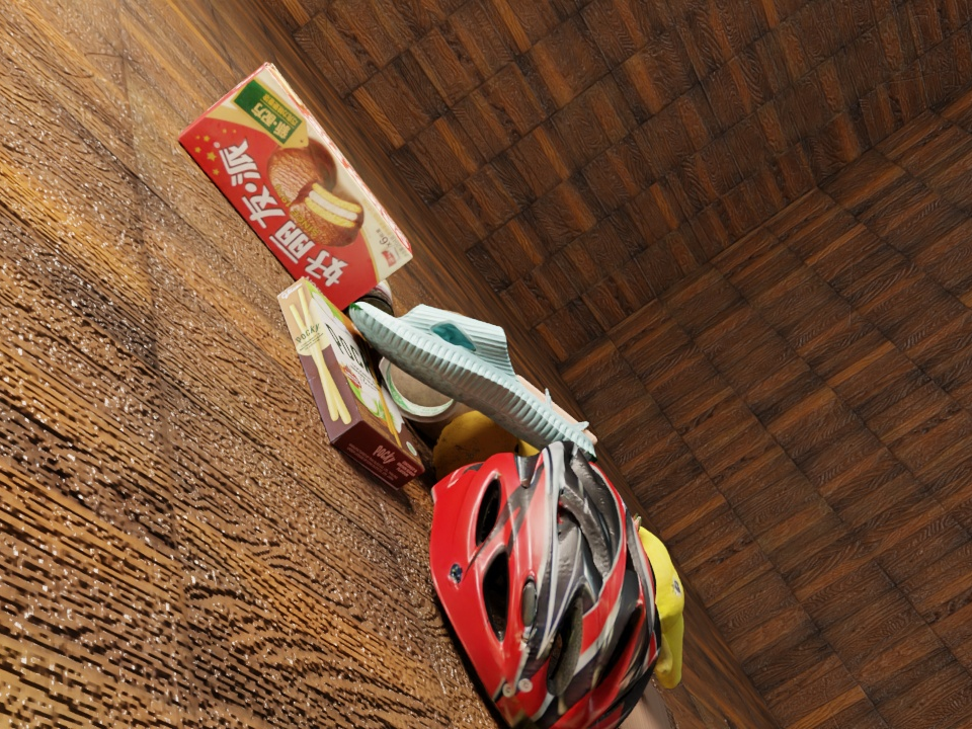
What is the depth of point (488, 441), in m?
0.93
